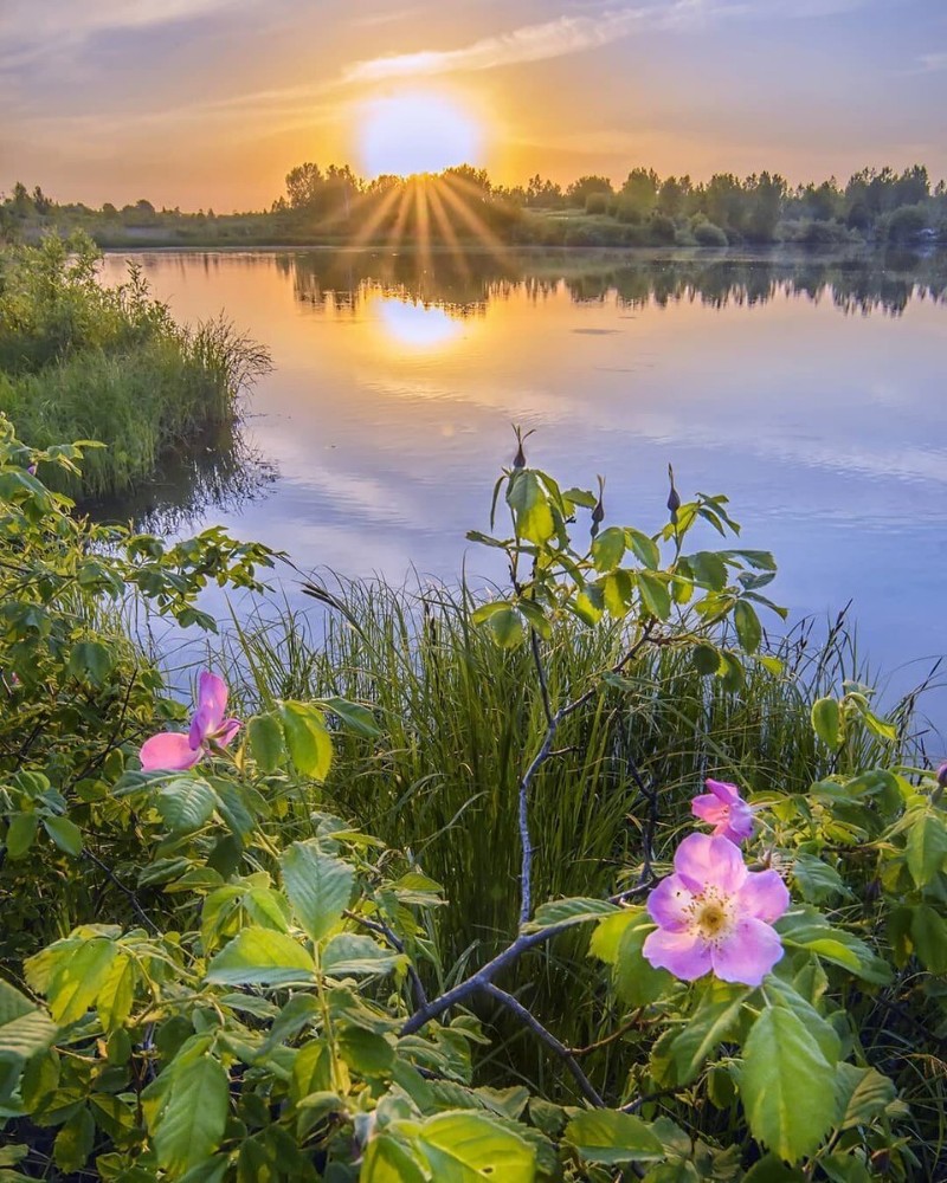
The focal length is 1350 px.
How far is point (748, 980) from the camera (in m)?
0.448
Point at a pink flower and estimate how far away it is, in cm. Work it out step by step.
Pixel: (715, 915)
Edges: (699, 834), (729, 981)
Apparent span = sqrt((729 - 699)**2 + (981 - 834)**2) = 150 px
Physical span ~ 5.2 cm
Depth = focal length * physical span / apparent span = 1350 * 5.2 / 150 = 46.8 cm
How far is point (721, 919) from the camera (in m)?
0.462
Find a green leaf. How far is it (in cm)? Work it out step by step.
Pixel: (786, 1085)
Edges: (773, 1007), (799, 1158)
Apparent span = sqrt((799 - 773)**2 + (1158 - 1007)**2) = 153 px
Physical span ~ 4.7 cm
Depth = focal length * physical span / apparent span = 1350 * 4.7 / 153 = 41.5 cm
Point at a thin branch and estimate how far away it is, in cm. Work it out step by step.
Pixel: (547, 1041)
Edges: (490, 982), (605, 1106)
Apparent span = sqrt((605 - 490)**2 + (1106 - 982)**2) = 169 px
Physical span ~ 7.1 cm
Depth = focal length * physical span / apparent span = 1350 * 7.1 / 169 = 56.7 cm
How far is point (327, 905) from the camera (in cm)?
45.9
